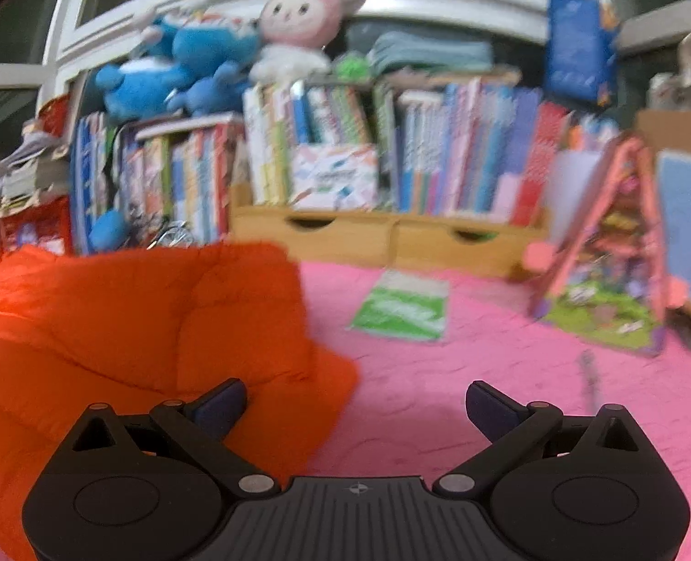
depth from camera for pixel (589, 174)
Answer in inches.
Approx. 14.1 in.
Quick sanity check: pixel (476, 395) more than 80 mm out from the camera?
Yep.
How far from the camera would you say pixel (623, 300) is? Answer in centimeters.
Approx. 28.2 cm.
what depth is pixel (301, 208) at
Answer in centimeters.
Approx. 48.0 cm.
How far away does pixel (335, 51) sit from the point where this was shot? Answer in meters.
Approx. 0.548 m.
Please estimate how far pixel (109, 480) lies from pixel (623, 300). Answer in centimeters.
Approx. 42.2 cm.
